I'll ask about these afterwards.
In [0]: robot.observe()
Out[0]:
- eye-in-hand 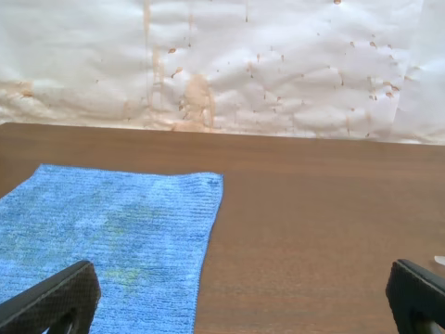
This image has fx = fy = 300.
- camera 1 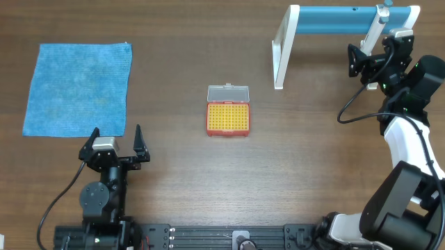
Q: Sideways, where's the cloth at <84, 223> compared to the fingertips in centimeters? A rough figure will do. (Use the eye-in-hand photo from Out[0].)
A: 20 cm left
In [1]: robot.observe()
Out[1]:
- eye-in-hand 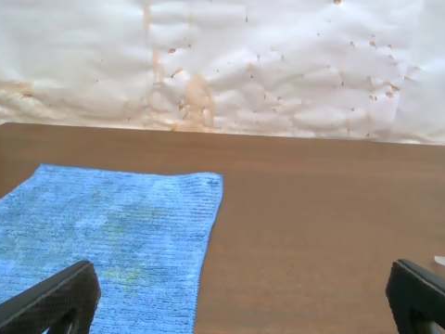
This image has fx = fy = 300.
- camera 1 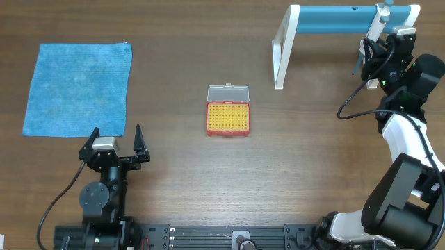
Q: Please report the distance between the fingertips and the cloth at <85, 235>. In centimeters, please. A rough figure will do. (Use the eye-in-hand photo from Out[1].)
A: 30 cm
